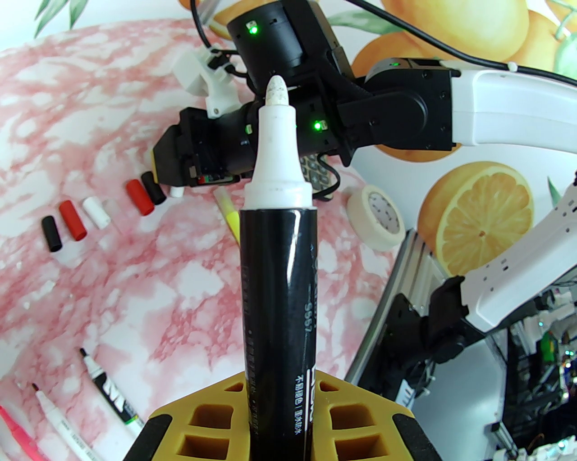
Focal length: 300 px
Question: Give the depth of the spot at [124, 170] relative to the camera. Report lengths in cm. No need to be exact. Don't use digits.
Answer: thirty centimetres

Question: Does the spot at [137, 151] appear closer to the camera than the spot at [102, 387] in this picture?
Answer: no

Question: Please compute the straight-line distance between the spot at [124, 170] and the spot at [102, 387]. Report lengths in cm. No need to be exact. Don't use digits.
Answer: twenty-two centimetres

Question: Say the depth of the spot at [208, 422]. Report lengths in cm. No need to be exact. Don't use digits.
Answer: seven centimetres

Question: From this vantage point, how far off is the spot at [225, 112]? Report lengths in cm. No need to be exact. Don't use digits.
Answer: twenty-five centimetres

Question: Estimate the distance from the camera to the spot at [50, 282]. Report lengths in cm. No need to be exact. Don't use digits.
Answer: twenty centimetres

